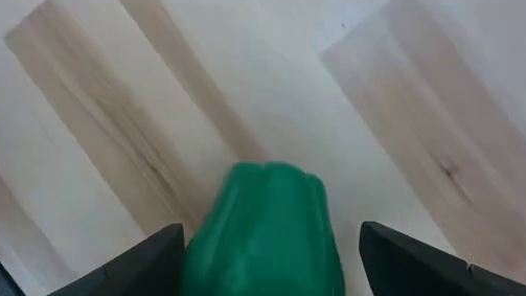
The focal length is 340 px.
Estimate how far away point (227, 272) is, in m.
0.081
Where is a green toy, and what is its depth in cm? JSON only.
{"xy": [261, 295], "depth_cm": 7.8}
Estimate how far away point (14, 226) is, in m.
0.126
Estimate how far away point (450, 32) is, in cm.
10.9
